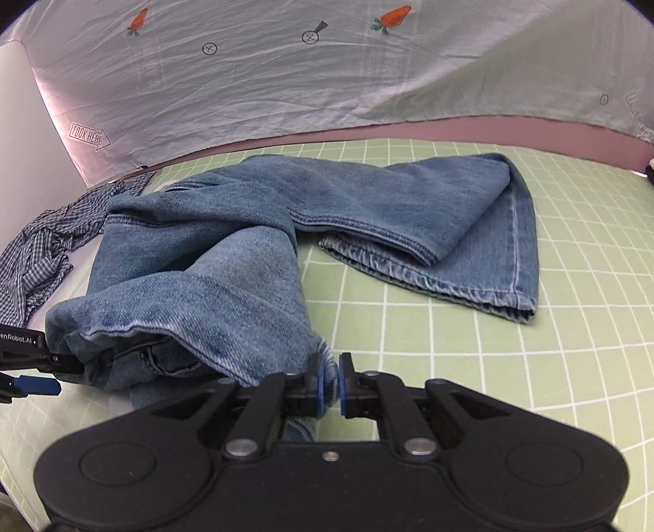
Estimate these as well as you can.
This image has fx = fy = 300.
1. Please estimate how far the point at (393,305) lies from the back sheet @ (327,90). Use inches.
My estimate is 16.6 in.
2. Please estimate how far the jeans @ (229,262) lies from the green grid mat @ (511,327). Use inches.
My estimate is 8.6 in.
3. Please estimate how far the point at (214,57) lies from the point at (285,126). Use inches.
My estimate is 8.0 in.
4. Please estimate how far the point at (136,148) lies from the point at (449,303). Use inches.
My estimate is 29.1 in.
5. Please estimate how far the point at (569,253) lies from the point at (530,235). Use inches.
My estimate is 2.2 in.
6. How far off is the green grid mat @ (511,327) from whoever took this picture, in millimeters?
Roughly 222 mm from the viewpoint.
